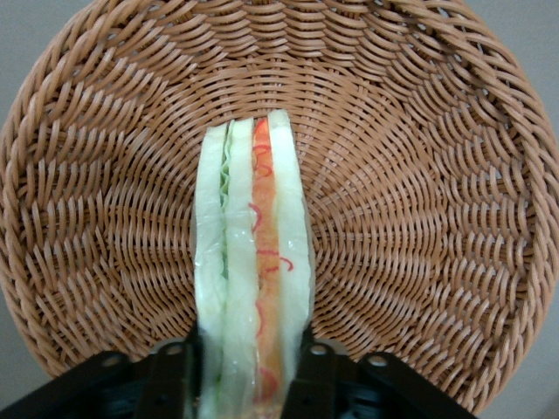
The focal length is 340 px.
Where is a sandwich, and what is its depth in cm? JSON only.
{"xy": [253, 253], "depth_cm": 13.7}
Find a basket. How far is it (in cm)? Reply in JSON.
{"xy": [419, 219], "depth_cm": 21.0}
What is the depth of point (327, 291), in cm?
22.3
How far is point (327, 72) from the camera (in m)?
0.195
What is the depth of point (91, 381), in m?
0.099
